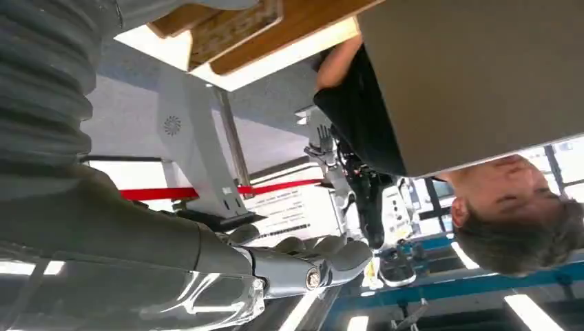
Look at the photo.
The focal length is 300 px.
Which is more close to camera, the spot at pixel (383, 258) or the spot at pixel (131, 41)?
spot at pixel (131, 41)
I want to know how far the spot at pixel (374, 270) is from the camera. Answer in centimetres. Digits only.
204
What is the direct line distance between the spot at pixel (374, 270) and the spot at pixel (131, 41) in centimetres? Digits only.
205
